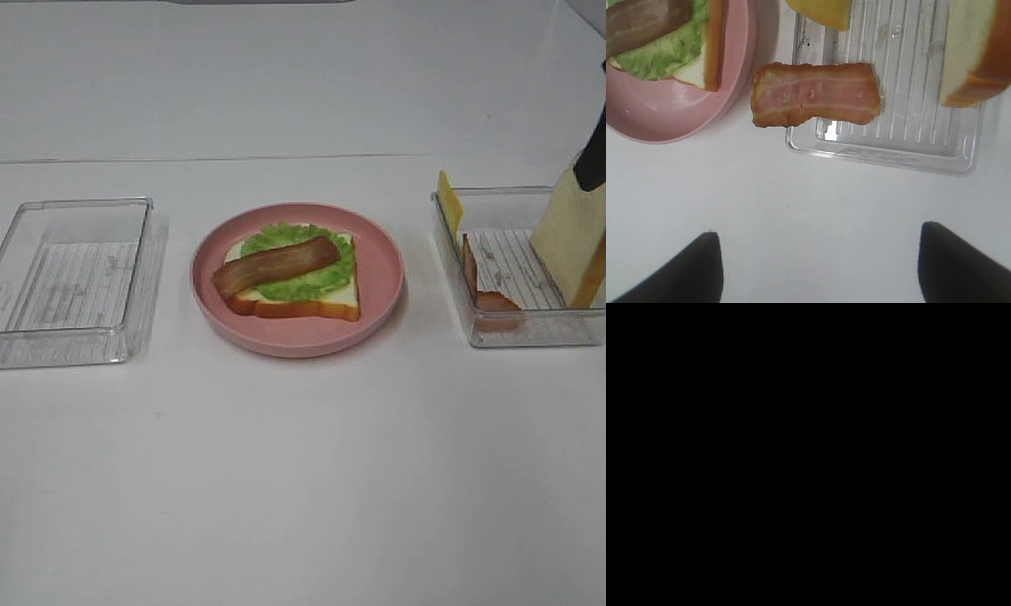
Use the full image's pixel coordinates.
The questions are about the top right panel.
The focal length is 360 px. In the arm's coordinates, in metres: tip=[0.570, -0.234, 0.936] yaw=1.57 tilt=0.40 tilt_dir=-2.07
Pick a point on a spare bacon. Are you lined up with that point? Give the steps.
Spare bacon: at (815, 94)
Going straight down, the gripper lands at: (889, 158)
Gap right in the picture ≈ -0.058 m
Gap up in the picture ≈ 0.052 m
Picture right, in the arm's axes = (cos(yaw), sin(yaw)) = (cos(1.57), sin(1.57)) = (0.001, 1.000)
Picture up, in the arm's axes = (-sin(yaw), cos(yaw)) = (-1.000, 0.001)
Move = gap right × picture right + gap up × picture up = -0.058 × (0.001, 1.000) + 0.052 × (-1.000, 0.001) = (-0.052, -0.058) m
Target = tip + move = (0.570, -0.234) + (-0.052, -0.058) = (0.518, -0.292) m
Distance to move = √((-0.052)² + (-0.058)²) = 0.078 m
Lined up (within 0.02 m)? 0.078 ≥ 0.02, so no
